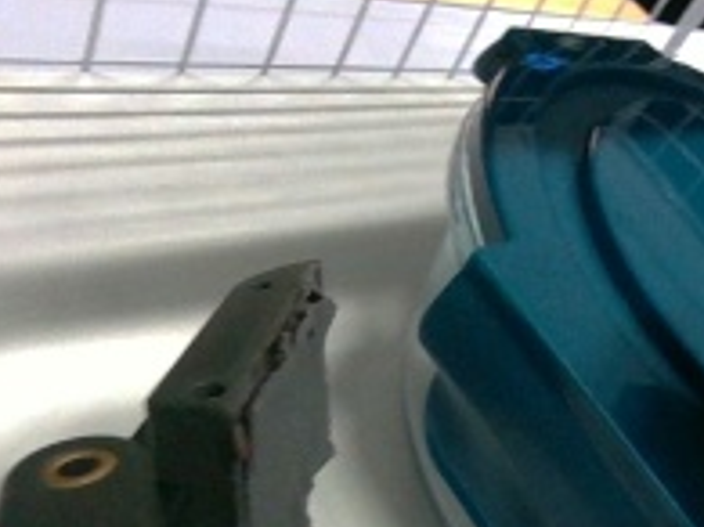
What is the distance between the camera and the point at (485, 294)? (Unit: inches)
around 3.5 inches
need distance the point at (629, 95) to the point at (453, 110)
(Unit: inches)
around 4.1 inches
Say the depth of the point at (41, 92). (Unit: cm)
around 19.6 centimetres
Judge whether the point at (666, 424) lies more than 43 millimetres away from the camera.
yes
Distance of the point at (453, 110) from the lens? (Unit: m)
around 0.268 metres
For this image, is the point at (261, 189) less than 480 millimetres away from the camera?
yes
